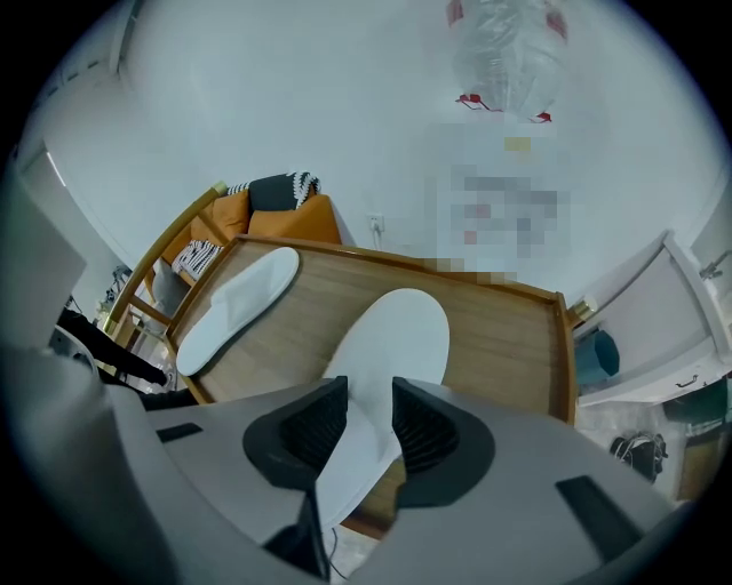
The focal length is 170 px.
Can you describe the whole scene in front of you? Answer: I'm looking down at a wooden tray-like table with a pair of slippers on it, and my gripper is over one of them. Behind the table are a plain wall with a power outlet and a clear plastic bag, and an orange seat with cushions is off to the left. On the right there is a pale piece of furniture and a bin.
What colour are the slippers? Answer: White.
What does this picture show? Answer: It shows a gripper with black fingers reaching over a pair of slippers on a wooden surface in a room.
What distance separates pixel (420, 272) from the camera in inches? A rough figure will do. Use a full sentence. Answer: From the viewpoint of this photo, pixel (420, 272) is 9 in away.
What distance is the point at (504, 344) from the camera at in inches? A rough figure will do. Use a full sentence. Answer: From the lens, the point at (504, 344) is about 6 in away.
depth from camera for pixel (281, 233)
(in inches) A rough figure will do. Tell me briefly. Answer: The distance from the camera to pixel (281, 233) is 25 in.
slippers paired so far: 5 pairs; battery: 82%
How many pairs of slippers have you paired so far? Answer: 5 pairs.
